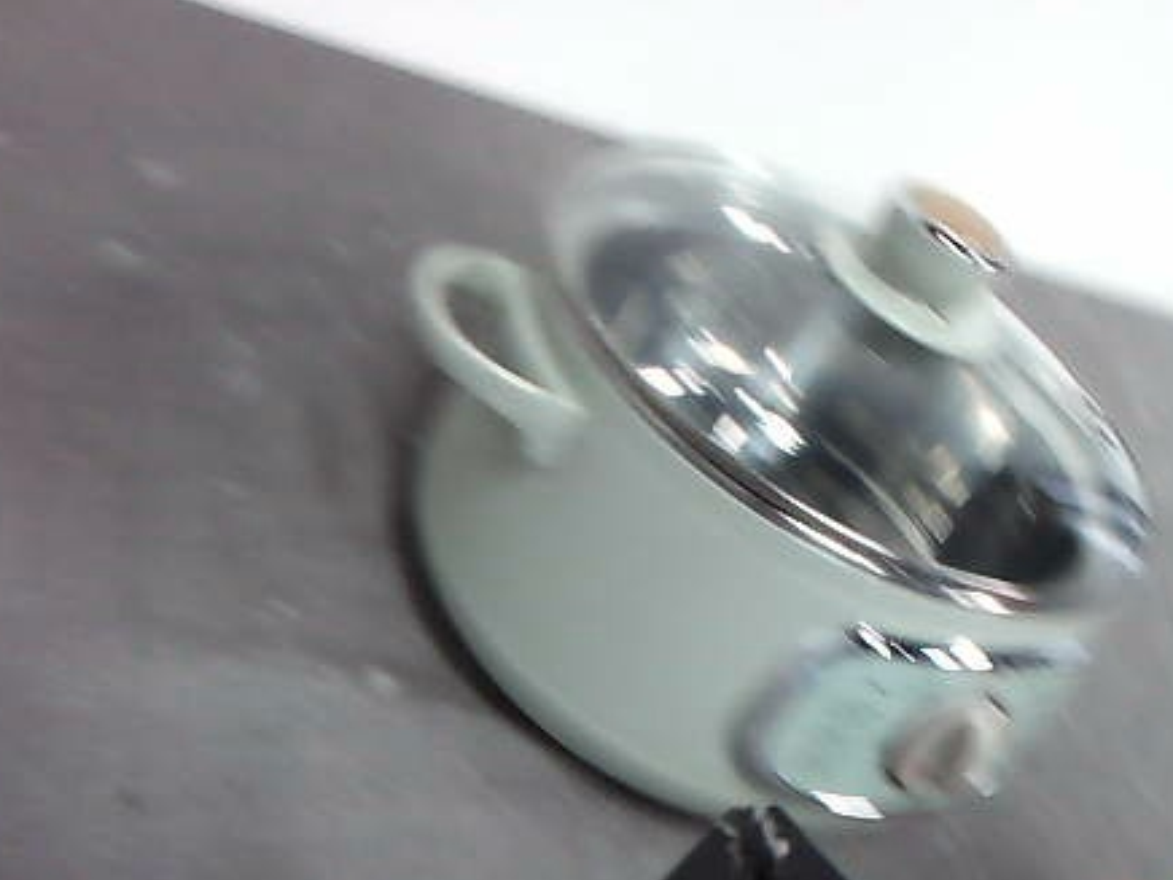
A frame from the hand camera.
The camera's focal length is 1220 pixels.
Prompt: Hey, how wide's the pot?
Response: 26.7 centimeters

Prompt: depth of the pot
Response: 33.2 centimeters

